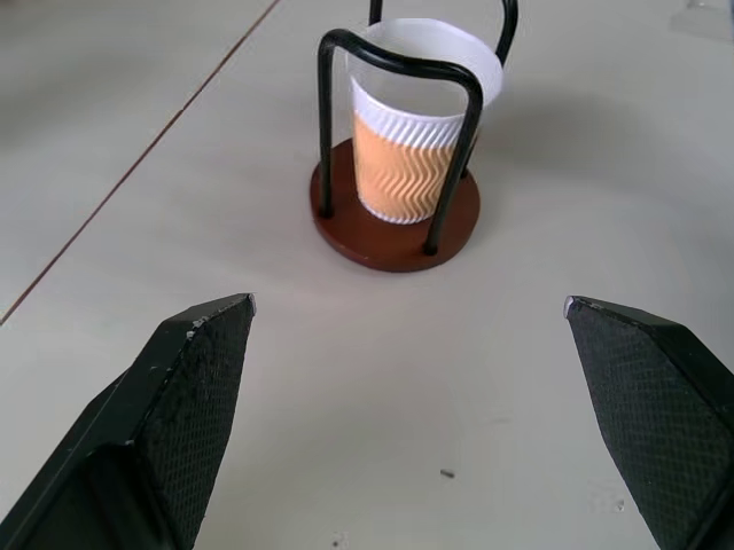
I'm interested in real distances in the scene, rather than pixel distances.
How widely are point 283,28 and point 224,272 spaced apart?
0.727 feet

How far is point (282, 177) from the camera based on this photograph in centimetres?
27.8

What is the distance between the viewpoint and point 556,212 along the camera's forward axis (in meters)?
0.278

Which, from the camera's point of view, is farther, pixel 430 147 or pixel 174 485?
pixel 430 147

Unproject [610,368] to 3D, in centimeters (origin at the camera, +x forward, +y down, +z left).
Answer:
(8.5, 1.7, -4.6)

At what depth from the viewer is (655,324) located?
78 millimetres

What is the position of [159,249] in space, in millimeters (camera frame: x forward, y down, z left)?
(248, -15, 114)

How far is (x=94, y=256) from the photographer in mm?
244

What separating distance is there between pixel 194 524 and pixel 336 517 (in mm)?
134

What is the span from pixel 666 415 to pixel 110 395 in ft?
0.272

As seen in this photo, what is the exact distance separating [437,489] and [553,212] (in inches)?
6.96

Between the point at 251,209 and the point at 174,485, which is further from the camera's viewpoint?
the point at 251,209

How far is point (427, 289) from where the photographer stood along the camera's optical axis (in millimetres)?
249

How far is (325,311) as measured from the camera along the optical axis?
23.8 cm

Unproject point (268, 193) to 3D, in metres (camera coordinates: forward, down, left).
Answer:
(0.271, -0.050, 0.059)

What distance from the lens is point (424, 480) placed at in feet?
0.661

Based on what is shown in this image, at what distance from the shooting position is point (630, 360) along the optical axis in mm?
79

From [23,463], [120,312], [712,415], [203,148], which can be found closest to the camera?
[712,415]

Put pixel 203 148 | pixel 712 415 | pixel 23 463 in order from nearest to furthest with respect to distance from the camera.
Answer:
pixel 712 415, pixel 23 463, pixel 203 148

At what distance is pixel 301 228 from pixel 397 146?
0.086 metres

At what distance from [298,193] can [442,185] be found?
0.090 metres

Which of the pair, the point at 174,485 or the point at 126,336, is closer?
the point at 174,485

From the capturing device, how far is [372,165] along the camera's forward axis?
0.219 m
